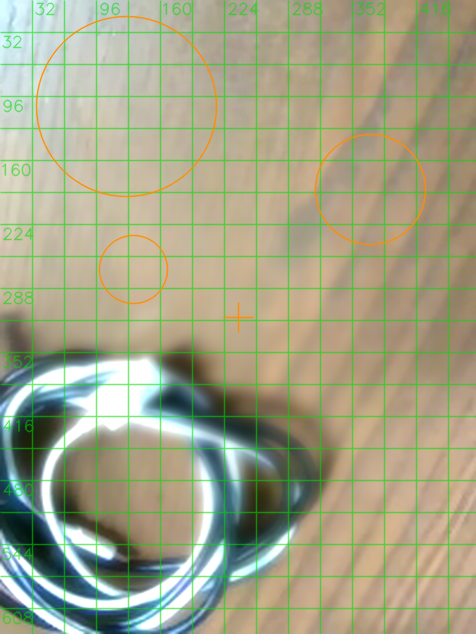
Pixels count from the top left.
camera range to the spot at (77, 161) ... 0.244m
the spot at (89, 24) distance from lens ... 0.223m
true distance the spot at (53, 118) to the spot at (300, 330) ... 0.108m
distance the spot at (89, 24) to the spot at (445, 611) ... 0.257m
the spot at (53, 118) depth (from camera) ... 0.237m
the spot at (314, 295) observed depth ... 0.260m
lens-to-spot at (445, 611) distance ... 0.322m
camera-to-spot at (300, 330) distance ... 0.267m
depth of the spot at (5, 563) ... 0.292m
